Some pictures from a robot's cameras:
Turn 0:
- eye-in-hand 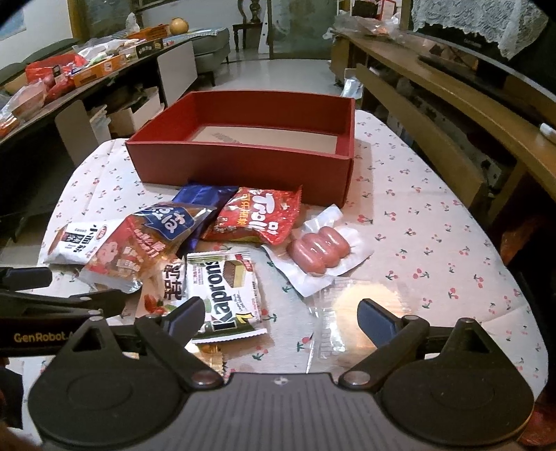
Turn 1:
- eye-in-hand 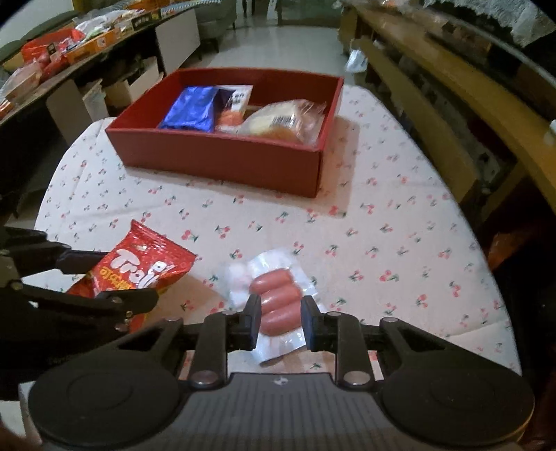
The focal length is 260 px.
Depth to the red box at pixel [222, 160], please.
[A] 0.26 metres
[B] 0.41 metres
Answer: A
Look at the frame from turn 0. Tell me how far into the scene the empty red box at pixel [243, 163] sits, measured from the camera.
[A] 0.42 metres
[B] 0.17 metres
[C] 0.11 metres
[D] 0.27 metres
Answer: D
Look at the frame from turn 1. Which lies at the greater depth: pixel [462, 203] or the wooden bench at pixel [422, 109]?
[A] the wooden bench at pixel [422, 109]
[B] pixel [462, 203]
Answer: A
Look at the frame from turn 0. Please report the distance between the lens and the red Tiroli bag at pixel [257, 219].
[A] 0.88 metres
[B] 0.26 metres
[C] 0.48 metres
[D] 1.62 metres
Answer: B
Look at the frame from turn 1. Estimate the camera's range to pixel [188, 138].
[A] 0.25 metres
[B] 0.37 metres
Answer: A
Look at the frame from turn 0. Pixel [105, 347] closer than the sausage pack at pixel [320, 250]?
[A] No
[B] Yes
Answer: B
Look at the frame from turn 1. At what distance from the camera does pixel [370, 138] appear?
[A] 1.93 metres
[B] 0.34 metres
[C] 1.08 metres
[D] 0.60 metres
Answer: B
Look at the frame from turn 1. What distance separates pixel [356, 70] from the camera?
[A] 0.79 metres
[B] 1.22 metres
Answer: A
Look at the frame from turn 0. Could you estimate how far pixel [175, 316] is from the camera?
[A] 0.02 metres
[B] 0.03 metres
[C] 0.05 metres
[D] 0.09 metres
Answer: D
